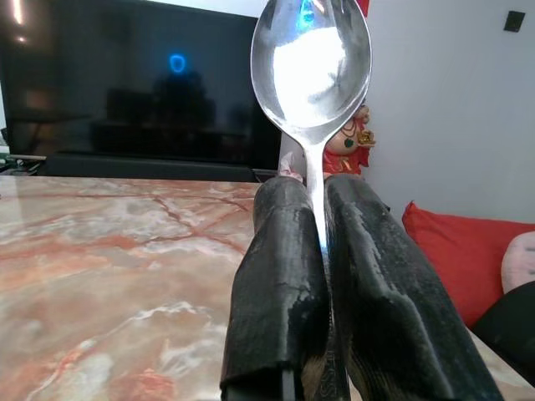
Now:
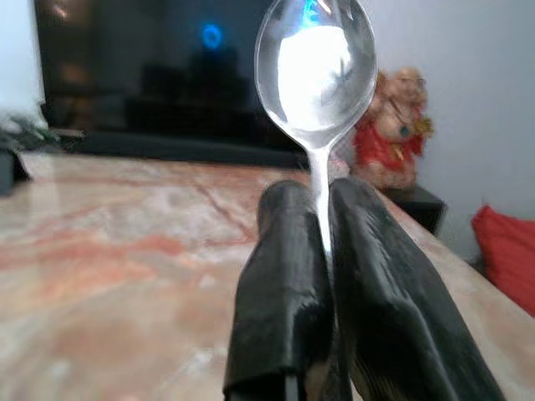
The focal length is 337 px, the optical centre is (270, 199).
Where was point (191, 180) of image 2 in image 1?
[148, 192]
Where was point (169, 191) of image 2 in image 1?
[128, 202]
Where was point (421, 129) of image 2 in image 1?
[363, 141]
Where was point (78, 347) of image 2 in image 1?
[48, 312]
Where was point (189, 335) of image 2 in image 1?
[136, 300]
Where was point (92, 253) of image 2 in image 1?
[57, 250]
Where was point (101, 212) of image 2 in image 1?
[65, 220]
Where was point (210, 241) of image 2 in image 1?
[160, 238]
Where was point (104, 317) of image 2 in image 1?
[68, 292]
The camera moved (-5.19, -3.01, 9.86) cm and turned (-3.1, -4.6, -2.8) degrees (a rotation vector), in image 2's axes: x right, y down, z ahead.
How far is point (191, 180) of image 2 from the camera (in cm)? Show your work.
Same point in image 1: (148, 192)
Lens distortion: small
With the camera's turn undone = (148, 192) rotated by (3.1, 4.6, 2.8) degrees = (178, 169)
Parallax in x = 178 - 191 = -13 px
Pixels from centre = 178 - 270 = -92 px
Depth = (focal length * move right - pixels from centre * move ahead) / parallax = (337 * (-5.19) - (-92) * 9.86) / (-13) = (-1749.03 - (-907.12)) / (-13) = -841.91 / (-13) = 64.8 cm
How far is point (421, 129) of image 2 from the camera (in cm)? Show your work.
Same point in image 1: (363, 141)
Lens distortion: small
With the camera's turn undone = (363, 141) rotated by (3.1, 4.6, 2.8) degrees = (397, 126)
Parallax in x = 397 - 421 = -24 px
Pixels from centre = 397 - 270 = 127 px
Depth = (focal length * move right - pixels from centre * move ahead) / parallax = (337 * (-5.19) - 127 * 9.86) / (-24) = (-1749.03 - 1252.22) / (-24) = -3001.25 / (-24) = 125.1 cm
